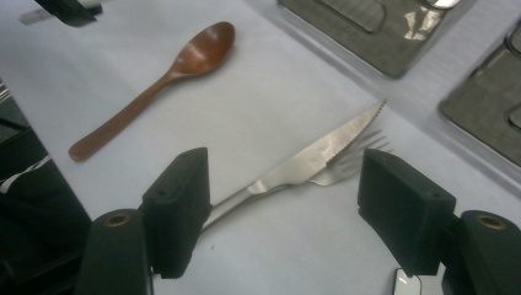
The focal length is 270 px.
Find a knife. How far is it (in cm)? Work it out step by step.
Pixel: (306, 162)
Edge pixels: (289, 159), (303, 181)
Size in pixels = √((303 - 289)² + (181 - 159)²) = 26 px
True size ≈ 1.9 cm
Depth = focal length × true size / size in pixels = 270 × 1.9 / 26 = 19.7 cm
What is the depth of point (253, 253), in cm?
19.4
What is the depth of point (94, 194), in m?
0.219
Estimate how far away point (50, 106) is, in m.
0.253
